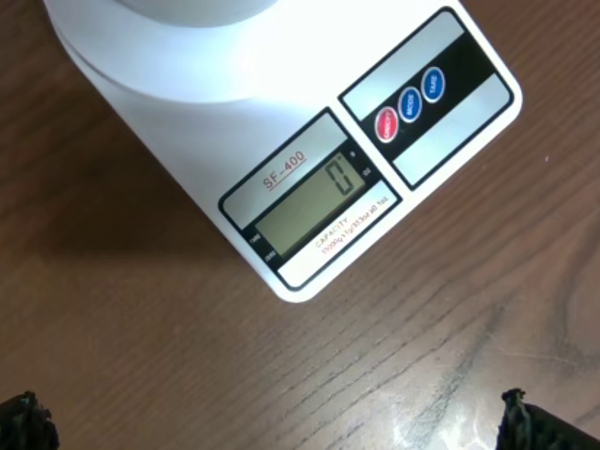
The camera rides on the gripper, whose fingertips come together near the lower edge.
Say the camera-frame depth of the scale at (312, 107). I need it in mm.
Roughly 213 millimeters
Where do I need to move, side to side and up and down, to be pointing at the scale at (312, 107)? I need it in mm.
Right by 15 millimeters, up by 41 millimeters
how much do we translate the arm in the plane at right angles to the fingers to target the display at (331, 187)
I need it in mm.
Right by 24 millimeters, up by 8 millimeters
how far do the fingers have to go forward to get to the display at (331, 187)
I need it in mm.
Roughly 139 millimeters
